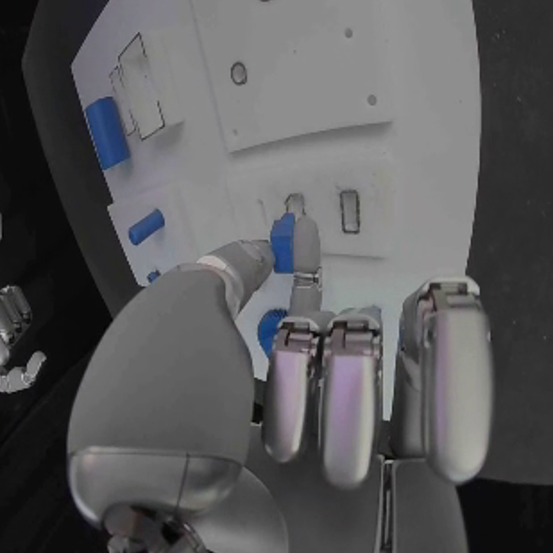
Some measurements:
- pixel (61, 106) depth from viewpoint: 25.5 cm
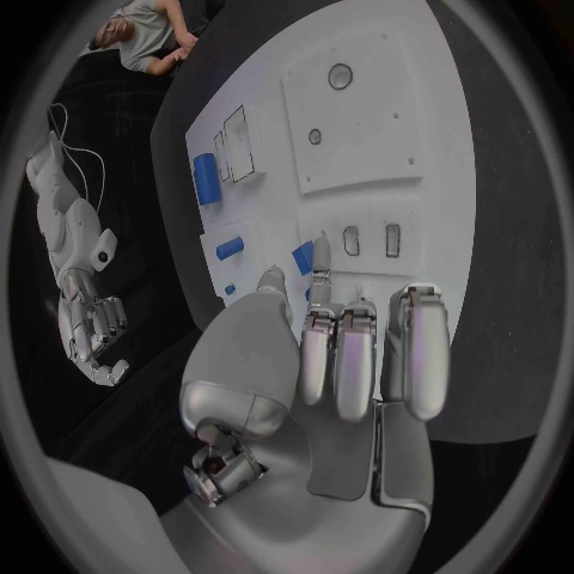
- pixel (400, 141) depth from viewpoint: 8.7 cm
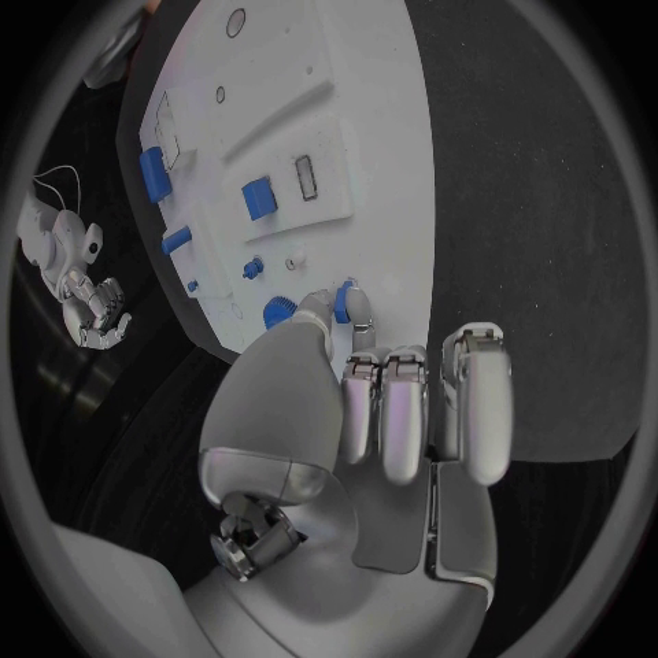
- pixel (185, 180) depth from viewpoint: 15.8 cm
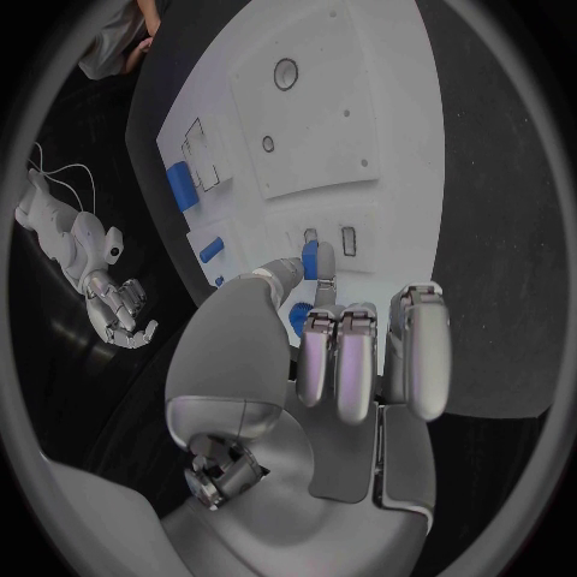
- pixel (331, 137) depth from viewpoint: 9.6 cm
